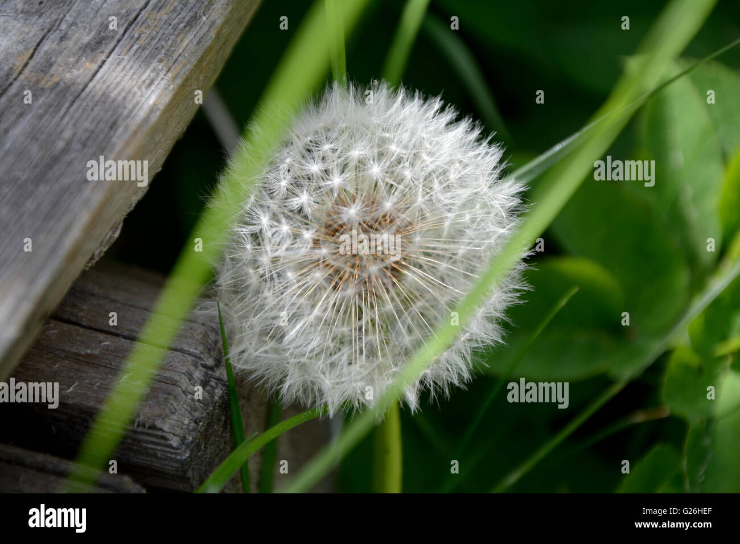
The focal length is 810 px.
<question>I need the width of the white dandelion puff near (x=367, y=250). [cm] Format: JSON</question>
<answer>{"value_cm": 4.2}</answer>
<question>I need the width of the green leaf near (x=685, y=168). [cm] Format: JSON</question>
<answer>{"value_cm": 1.6}</answer>
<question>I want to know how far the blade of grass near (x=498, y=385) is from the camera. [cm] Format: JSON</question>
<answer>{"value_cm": 11.6}</answer>
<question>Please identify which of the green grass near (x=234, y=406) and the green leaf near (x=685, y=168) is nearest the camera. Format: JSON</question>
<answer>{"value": "green grass"}</answer>
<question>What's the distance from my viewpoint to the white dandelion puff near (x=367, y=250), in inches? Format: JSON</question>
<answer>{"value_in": 4.7}</answer>
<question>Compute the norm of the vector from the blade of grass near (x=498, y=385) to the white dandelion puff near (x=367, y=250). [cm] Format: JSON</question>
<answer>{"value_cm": 2.7}</answer>
